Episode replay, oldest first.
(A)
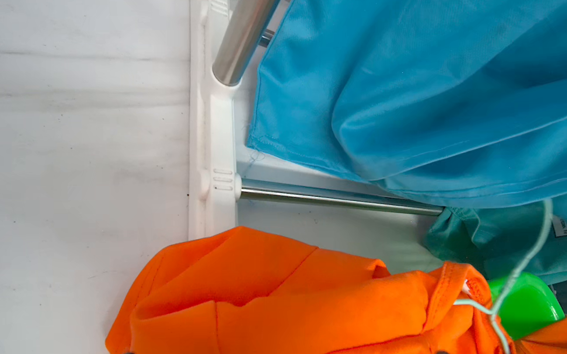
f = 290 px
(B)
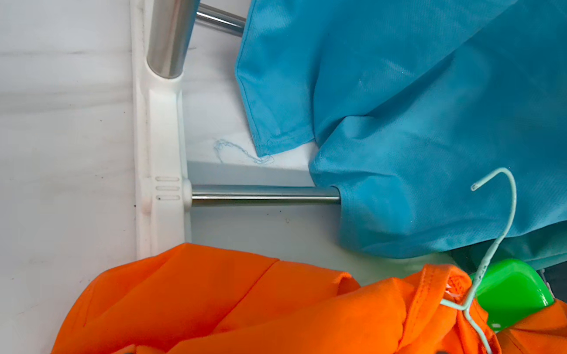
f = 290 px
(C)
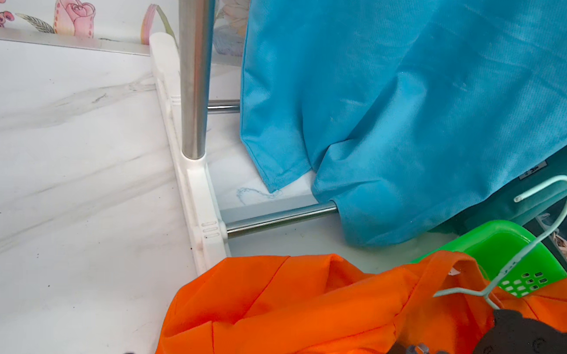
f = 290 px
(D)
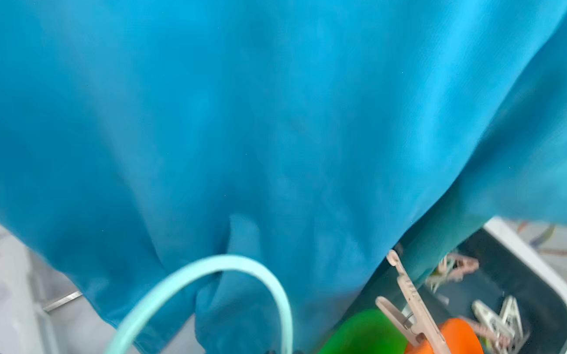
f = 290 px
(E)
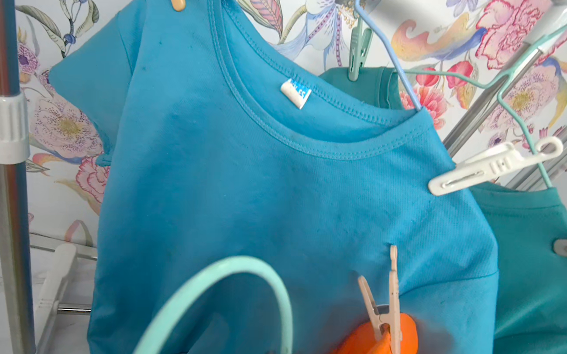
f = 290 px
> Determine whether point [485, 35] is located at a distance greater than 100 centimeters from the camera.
no
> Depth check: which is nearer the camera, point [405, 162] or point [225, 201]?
point [405, 162]
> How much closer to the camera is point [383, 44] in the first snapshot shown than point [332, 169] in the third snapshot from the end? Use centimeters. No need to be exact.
10 centimeters
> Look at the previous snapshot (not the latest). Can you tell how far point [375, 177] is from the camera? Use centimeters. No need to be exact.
approximately 18 centimeters
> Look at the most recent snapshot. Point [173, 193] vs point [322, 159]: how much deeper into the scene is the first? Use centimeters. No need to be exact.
approximately 9 centimeters
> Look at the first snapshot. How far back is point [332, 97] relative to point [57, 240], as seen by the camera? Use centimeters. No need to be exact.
approximately 12 centimeters
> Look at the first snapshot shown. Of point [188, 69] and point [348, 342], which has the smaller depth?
point [348, 342]
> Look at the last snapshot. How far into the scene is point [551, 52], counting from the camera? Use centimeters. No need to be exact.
approximately 52 centimeters
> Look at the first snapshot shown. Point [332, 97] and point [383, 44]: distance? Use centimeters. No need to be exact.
approximately 7 centimeters
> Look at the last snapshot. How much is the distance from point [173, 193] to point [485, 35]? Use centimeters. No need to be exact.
approximately 53 centimeters
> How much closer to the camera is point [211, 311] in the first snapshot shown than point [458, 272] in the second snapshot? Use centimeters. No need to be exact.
7 centimeters
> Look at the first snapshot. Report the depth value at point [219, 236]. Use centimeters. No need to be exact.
approximately 17 centimeters
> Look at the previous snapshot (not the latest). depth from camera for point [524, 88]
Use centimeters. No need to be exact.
approximately 14 centimeters
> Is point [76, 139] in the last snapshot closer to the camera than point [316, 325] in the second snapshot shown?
no
